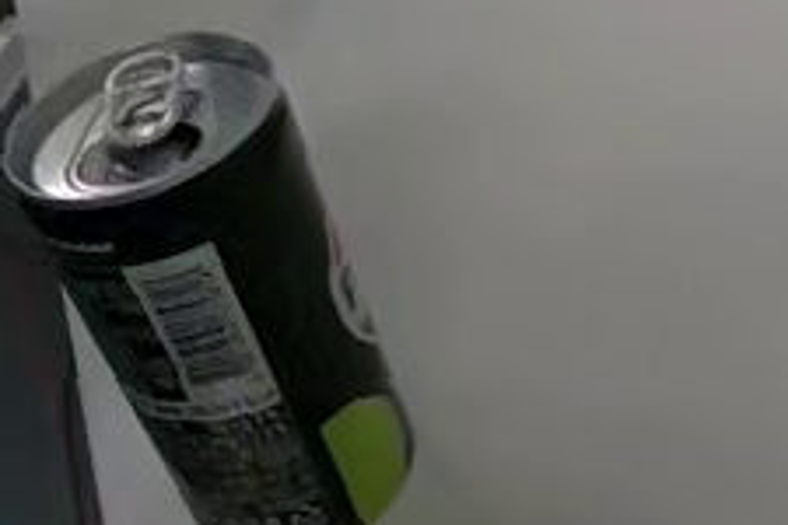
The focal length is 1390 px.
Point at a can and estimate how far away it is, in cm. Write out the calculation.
Location: (187, 211)
Edge pixels: (107, 352), (340, 246)
Apparent size = √((340 − 107)² + (352 − 246)²) = 256 px
True size ≈ 4.8 cm
Depth = focal length × true size ÷ apparent size = 1390 × 4.8 ÷ 256 = 26.1 cm
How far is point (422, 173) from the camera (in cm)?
39.8
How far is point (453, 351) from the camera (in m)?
0.337
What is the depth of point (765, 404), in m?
0.302
